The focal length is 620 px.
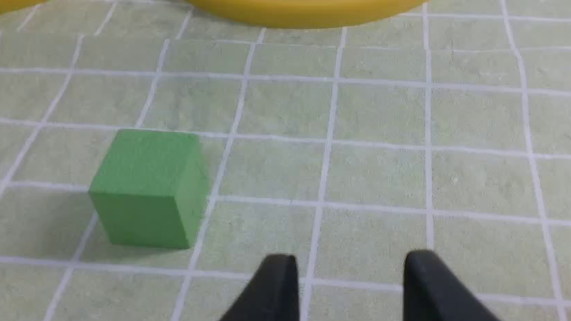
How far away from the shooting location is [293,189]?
0.277 m

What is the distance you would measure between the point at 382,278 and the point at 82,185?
0.141 metres

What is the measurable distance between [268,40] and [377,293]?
0.580ft

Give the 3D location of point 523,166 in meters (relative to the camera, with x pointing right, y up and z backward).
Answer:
(0.107, -0.003, -0.276)

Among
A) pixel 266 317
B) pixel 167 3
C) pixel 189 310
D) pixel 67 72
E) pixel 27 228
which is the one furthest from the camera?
pixel 167 3

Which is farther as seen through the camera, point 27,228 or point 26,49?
point 26,49

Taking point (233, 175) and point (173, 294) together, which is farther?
point (233, 175)

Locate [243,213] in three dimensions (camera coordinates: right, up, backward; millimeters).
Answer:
(-18, -23, -270)

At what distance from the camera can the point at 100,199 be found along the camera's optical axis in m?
0.243

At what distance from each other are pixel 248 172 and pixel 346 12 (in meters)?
0.127

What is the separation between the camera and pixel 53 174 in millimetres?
295

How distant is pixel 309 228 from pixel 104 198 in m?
0.082

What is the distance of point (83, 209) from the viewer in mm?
279

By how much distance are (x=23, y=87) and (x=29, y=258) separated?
116 mm

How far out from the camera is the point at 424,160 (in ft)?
0.926

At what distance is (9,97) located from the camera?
335 millimetres

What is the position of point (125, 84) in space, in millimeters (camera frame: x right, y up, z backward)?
(-85, 41, -336)

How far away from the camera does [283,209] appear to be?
27.0cm

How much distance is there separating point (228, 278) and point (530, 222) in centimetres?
12.5

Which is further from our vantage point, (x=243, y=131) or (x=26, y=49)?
(x=26, y=49)

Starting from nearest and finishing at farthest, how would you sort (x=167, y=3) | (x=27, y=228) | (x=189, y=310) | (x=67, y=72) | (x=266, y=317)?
(x=266, y=317), (x=189, y=310), (x=27, y=228), (x=67, y=72), (x=167, y=3)

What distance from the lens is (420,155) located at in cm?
28.4

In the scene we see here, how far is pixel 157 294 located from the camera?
246 mm
